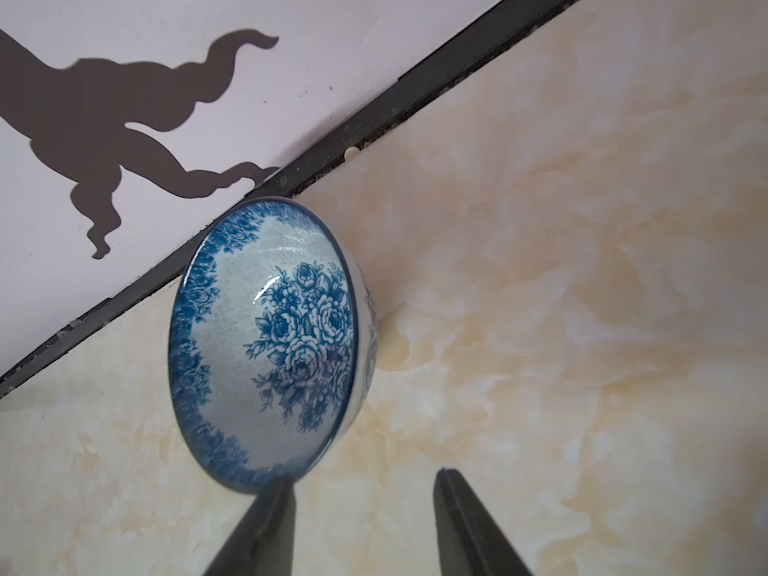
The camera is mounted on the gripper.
Measured sideways from the fingers, the position of the blue-and-white bowl at (263, 341) is 2 inches left.
In camera coordinates, the blue-and-white bowl at (263, 341) has a depth of 8 inches.
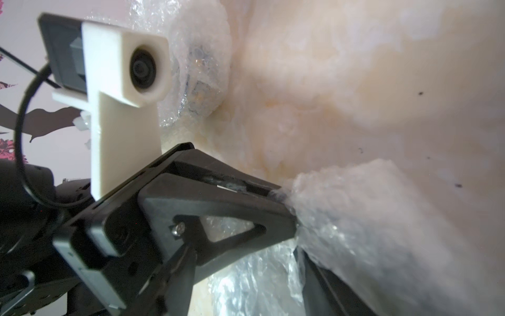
Measured sideways from the fingers, the position of the bowl at (197, 71) is 2 inches left.
In camera coordinates, the bowl at (197, 71) has a depth of 7 inches.
